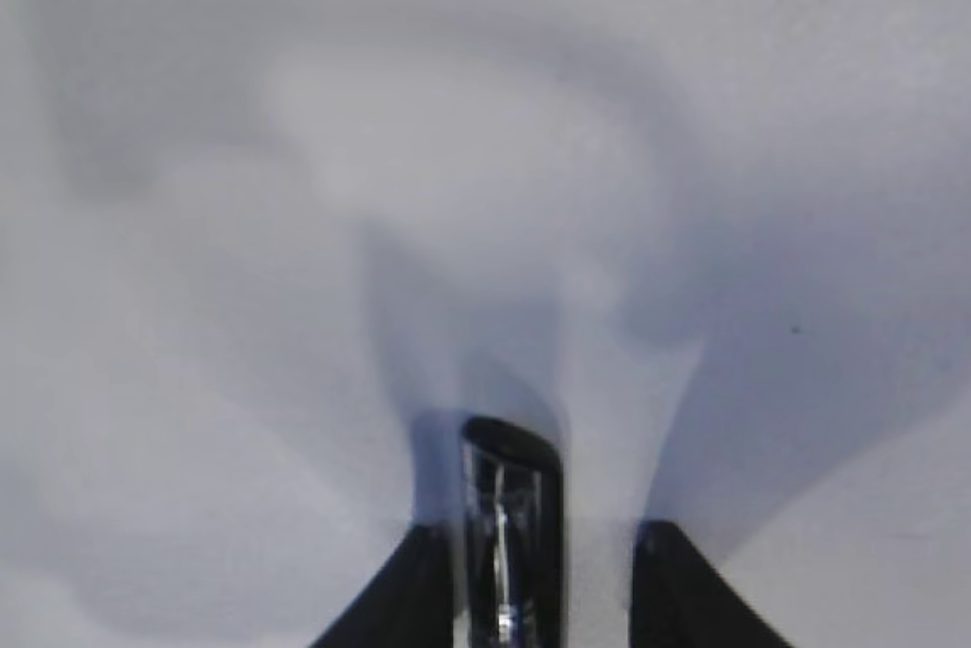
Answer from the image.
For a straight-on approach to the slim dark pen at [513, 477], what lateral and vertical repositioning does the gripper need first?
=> 3 mm left and 17 mm up
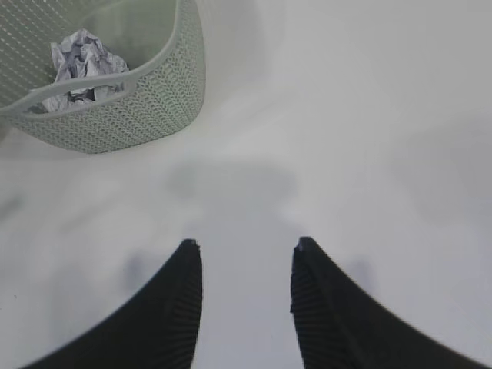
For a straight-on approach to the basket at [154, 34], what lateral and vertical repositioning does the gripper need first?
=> 79 mm left and 41 mm up
